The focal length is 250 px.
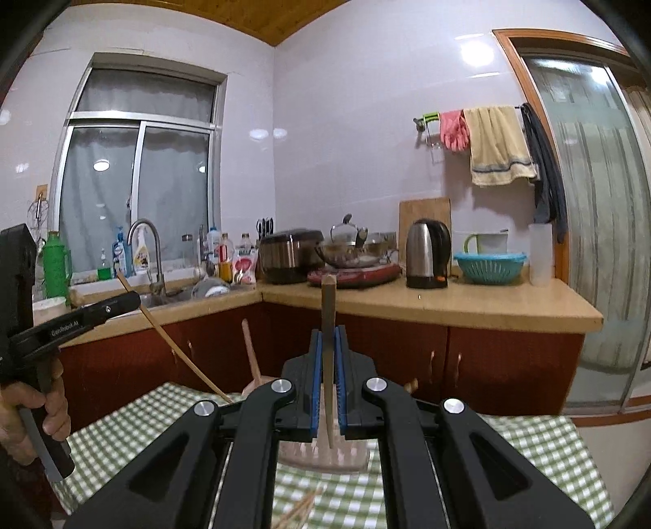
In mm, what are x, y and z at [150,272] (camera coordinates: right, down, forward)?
(-856, -11, 989)

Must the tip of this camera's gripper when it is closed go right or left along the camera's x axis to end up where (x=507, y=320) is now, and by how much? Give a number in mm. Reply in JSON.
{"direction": "right", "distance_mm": 398}

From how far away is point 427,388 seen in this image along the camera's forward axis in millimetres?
600

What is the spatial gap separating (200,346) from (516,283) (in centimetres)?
116.4

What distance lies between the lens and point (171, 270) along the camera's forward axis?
4.009ft

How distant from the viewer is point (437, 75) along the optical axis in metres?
0.886

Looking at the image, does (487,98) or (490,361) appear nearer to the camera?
(490,361)

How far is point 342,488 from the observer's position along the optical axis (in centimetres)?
27.5

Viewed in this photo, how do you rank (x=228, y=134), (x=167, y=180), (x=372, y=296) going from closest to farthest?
(x=372, y=296), (x=167, y=180), (x=228, y=134)

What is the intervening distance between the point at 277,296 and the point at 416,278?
0.511m

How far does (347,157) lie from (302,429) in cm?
144.5

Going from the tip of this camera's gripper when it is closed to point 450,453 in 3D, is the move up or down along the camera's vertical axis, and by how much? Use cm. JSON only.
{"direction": "down", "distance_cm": 1.6}

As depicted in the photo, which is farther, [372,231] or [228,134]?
[228,134]

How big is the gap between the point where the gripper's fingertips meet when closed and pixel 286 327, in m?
0.844

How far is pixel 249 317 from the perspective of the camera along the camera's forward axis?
956 millimetres

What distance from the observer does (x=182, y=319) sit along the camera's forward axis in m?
0.723

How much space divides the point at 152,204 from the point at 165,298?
719mm

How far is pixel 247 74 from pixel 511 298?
7.247 feet

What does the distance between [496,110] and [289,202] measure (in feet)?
4.531

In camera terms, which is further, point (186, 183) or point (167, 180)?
point (186, 183)

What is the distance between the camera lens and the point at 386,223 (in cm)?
122.8

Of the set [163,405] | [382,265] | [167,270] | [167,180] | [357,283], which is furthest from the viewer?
[167,180]

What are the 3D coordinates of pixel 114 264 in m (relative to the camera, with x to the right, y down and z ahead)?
(-1.088, -0.053, 0.928)

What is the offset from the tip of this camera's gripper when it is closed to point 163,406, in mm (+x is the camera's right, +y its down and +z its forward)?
(-411, 294, 331)

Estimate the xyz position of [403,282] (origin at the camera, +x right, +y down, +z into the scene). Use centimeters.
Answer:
(29.7, 3.1, 94.2)

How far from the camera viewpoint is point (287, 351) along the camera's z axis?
0.965 m

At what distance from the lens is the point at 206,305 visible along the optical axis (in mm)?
805
